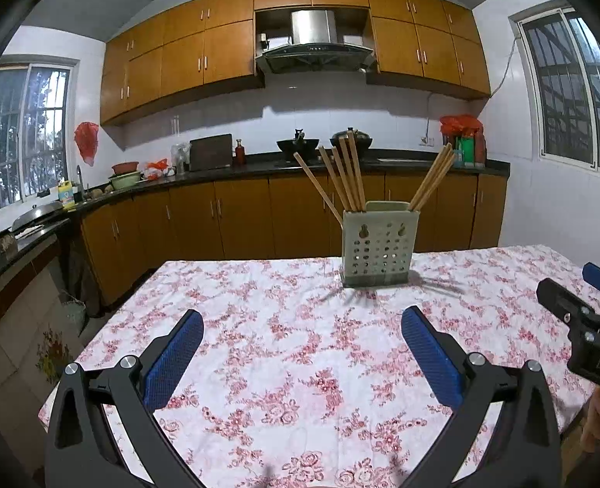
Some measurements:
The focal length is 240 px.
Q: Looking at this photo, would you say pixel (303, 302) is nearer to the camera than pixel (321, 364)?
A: no
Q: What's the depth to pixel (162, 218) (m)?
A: 1.59 m
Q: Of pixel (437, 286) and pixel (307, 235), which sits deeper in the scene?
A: pixel (307, 235)
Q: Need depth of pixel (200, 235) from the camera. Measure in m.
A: 1.63 m
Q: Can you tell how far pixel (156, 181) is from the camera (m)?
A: 1.64 m
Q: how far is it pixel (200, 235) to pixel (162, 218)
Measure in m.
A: 0.35 m
